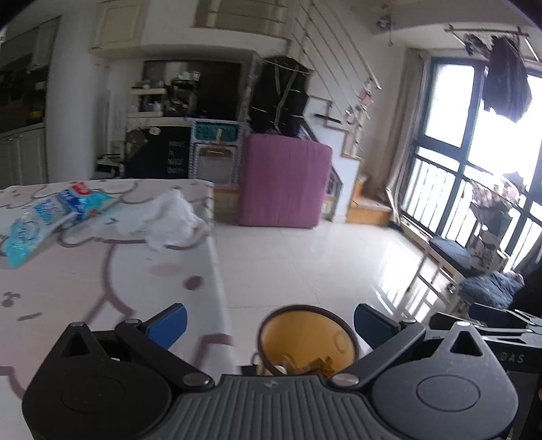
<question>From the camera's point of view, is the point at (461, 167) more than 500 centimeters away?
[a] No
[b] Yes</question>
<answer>[a] No</answer>
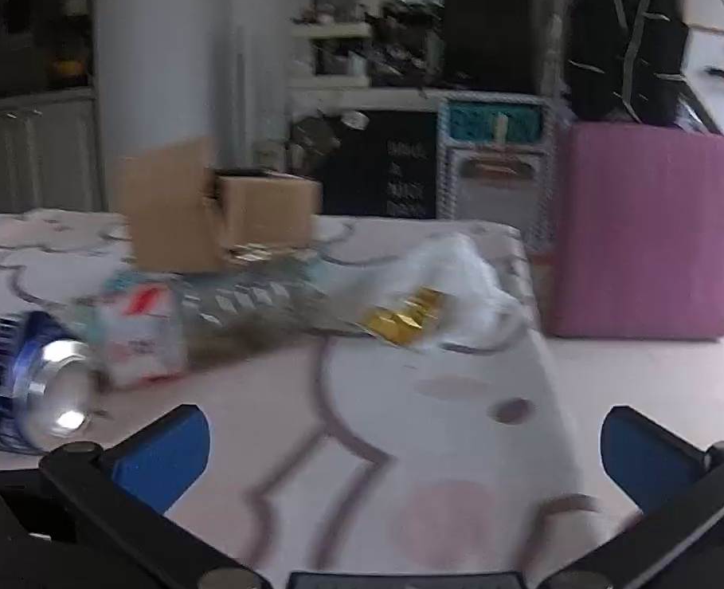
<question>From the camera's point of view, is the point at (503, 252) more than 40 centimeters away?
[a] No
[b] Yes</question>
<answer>[b] Yes</answer>
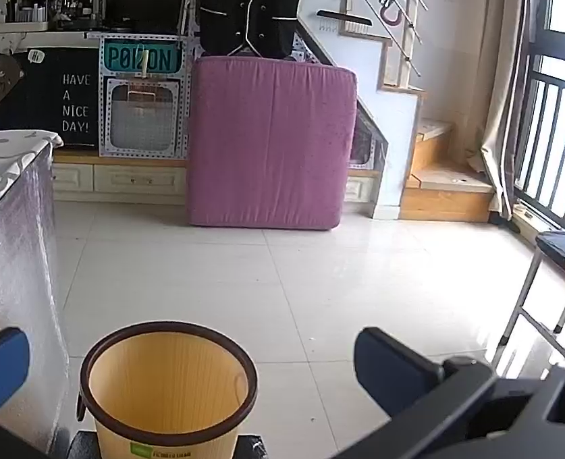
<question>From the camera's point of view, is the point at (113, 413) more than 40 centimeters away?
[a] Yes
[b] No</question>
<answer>[a] Yes</answer>
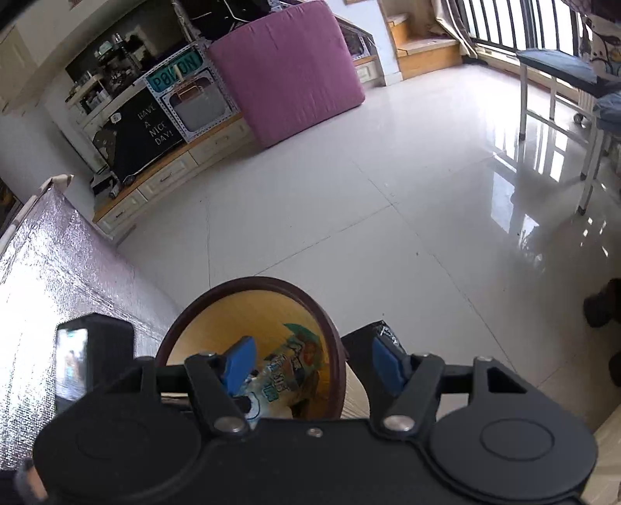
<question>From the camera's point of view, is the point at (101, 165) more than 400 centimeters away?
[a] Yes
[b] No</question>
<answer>[b] No</answer>
